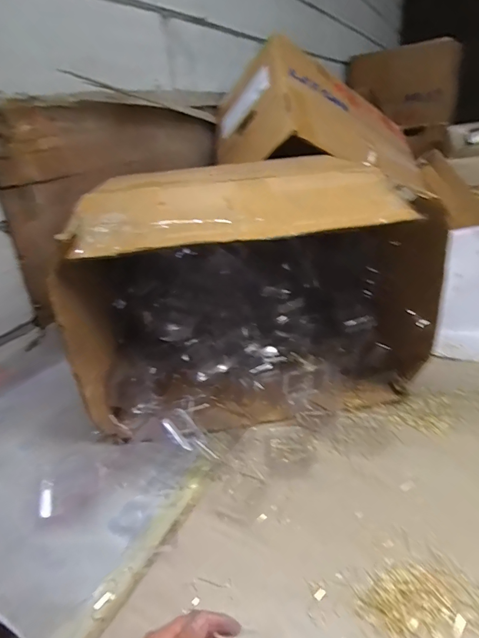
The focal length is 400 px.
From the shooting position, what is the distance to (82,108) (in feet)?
2.815

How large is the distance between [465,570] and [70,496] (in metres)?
0.513

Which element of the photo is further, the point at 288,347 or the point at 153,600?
the point at 288,347

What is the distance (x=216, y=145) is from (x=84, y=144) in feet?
1.630

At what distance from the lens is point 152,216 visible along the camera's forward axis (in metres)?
0.626

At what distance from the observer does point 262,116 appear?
3.345 feet

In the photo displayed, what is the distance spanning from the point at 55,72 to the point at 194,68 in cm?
55.2

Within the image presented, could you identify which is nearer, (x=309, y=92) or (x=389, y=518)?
(x=389, y=518)

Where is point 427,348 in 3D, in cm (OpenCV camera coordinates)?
(31.9, 5.0, 68.5)

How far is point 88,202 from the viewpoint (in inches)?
25.77

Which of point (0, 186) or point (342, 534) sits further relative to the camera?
point (0, 186)

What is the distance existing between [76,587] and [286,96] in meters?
1.066

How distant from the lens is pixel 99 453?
664 millimetres

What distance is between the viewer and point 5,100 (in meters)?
0.721

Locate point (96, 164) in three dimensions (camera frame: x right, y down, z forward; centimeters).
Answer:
(-33.8, -36.8, 93.9)

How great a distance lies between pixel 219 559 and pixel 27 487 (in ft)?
1.022

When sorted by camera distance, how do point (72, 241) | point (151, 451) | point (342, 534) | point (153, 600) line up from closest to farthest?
point (153, 600) → point (342, 534) → point (72, 241) → point (151, 451)

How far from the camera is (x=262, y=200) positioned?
2.148 ft

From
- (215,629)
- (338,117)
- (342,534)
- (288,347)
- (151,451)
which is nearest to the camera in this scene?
(215,629)

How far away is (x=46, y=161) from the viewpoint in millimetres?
821

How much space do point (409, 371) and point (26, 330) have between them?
30.45 inches

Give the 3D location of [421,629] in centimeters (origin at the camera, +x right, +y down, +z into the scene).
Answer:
(17.7, 30.1, 40.5)

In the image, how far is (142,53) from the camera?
3.349 ft
